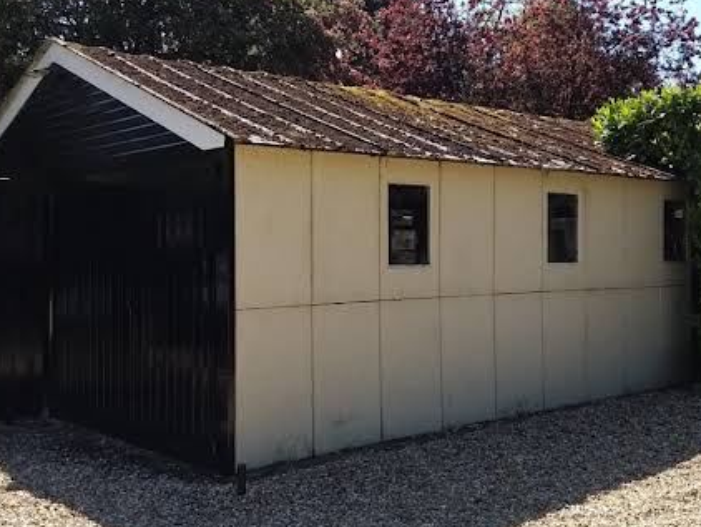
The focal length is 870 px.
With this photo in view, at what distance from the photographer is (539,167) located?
8.70 m

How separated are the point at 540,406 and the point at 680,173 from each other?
11.8ft

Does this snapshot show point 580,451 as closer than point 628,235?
Yes

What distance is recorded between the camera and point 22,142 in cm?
928

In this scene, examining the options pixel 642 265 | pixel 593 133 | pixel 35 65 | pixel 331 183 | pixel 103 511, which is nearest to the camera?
pixel 103 511

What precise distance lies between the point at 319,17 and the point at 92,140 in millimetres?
8430

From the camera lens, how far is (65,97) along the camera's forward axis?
8.56 m

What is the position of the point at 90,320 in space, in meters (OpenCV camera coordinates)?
(-2.56, 0.56, 8.57)

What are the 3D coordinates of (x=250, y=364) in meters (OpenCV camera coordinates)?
(-0.78, 0.78, 6.74)

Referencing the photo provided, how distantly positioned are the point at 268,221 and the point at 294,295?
649 mm

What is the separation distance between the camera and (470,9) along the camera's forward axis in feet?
65.8

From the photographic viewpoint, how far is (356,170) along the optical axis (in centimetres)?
752

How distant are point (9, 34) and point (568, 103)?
38.1 feet

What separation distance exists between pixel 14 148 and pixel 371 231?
170 inches

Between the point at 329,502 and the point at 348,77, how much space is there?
12649 mm

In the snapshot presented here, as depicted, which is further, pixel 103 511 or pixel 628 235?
pixel 628 235

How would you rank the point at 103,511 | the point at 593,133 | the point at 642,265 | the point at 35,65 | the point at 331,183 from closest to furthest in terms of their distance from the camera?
the point at 103,511 < the point at 331,183 < the point at 35,65 < the point at 642,265 < the point at 593,133

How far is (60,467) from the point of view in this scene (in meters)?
7.19

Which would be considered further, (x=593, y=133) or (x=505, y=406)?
(x=593, y=133)

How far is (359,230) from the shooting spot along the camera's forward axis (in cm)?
756

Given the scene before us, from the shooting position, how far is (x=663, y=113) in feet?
35.4

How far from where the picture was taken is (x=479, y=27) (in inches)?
784

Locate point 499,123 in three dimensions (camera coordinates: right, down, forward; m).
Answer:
(1.93, -1.81, 11.36)
